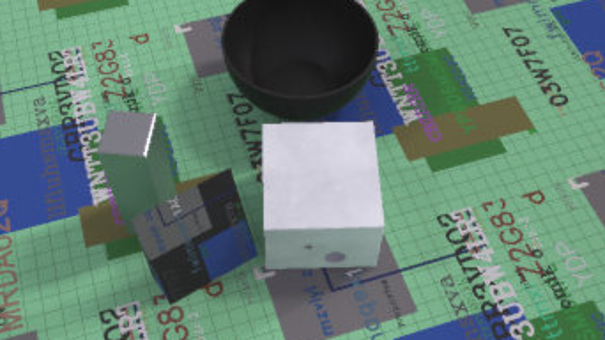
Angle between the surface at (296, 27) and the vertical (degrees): 32°
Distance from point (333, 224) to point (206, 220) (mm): 69 mm
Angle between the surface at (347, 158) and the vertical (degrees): 90°
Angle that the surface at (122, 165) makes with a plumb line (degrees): 0°
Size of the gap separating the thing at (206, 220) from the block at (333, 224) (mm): 5 mm
